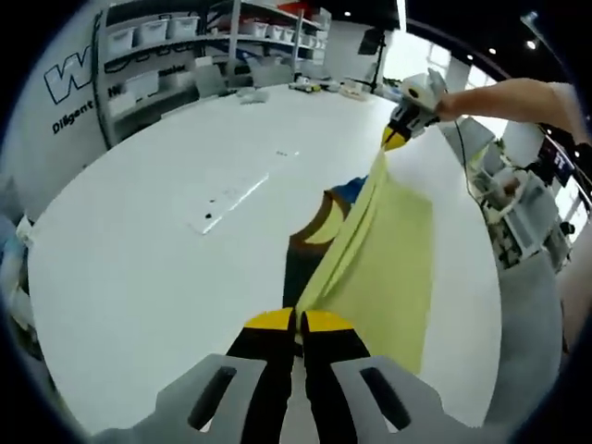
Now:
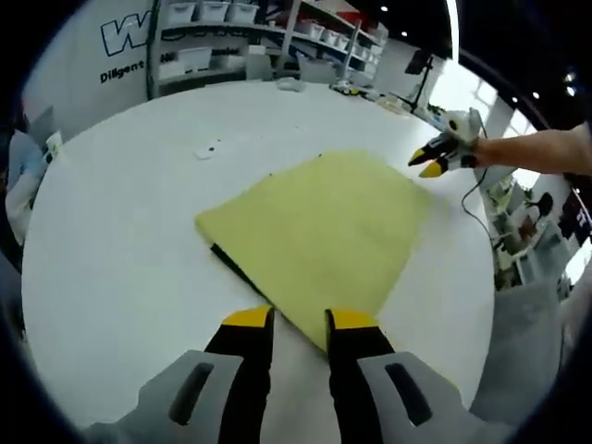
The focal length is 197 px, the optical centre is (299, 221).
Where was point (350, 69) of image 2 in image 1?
[299, 60]
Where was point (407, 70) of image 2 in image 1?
[360, 51]
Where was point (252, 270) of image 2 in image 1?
hidden
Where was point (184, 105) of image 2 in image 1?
[148, 151]
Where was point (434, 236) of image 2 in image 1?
[443, 245]
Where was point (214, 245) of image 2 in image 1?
hidden
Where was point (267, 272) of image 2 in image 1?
hidden
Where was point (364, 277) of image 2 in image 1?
[405, 316]
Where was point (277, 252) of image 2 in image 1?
hidden
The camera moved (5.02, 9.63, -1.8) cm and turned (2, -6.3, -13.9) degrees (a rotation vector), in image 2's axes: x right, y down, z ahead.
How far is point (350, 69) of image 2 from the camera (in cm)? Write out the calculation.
In image 1: (299, 60)
Lens distortion: too large to triangulate
Depth: about 289.0 cm
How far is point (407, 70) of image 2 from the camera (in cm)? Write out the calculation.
In image 1: (360, 51)
Lens distortion: too large to triangulate
Depth: about 149.8 cm
